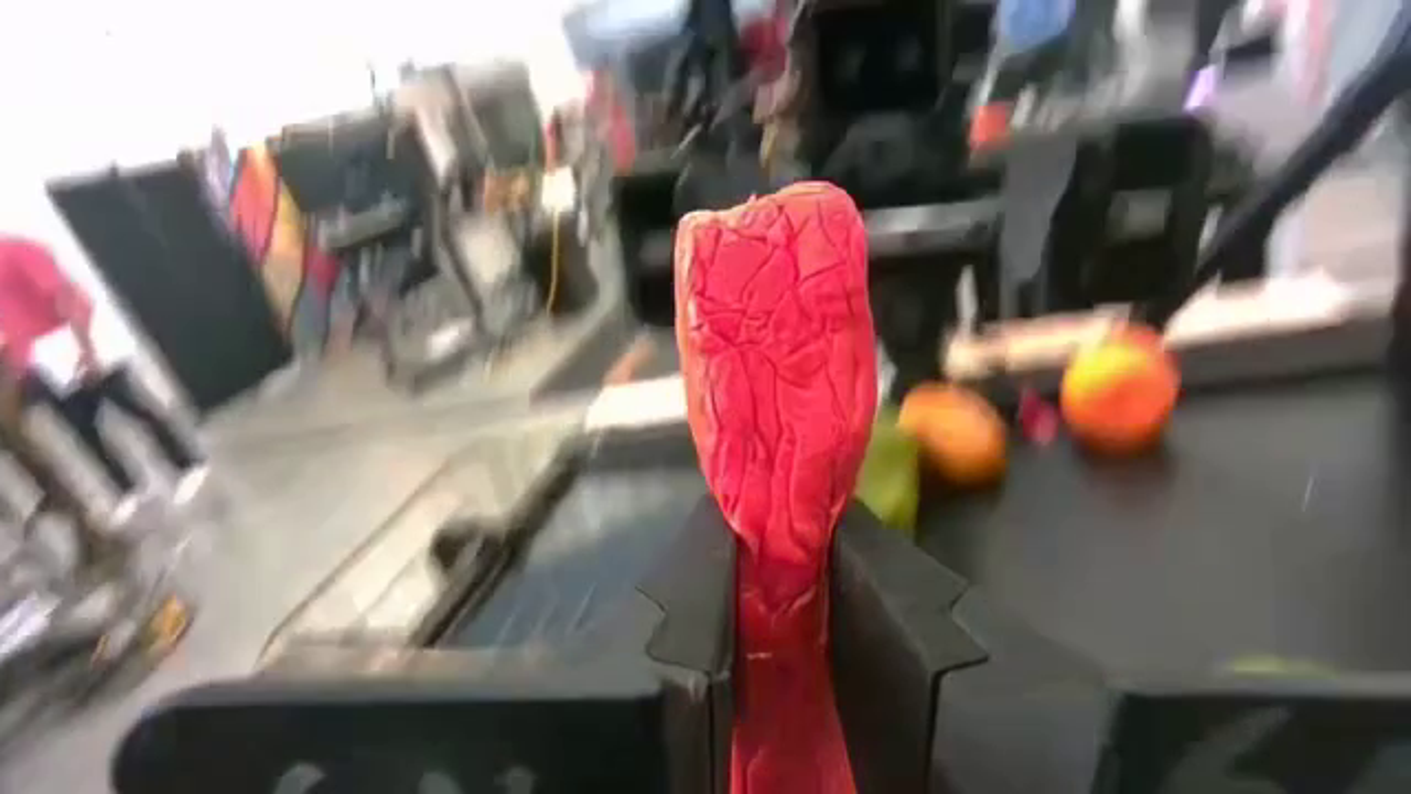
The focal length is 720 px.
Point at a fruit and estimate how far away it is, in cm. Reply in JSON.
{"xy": [949, 417], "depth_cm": 53.6}
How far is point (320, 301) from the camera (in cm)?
432.0
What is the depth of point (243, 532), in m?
3.006
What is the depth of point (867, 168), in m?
0.235
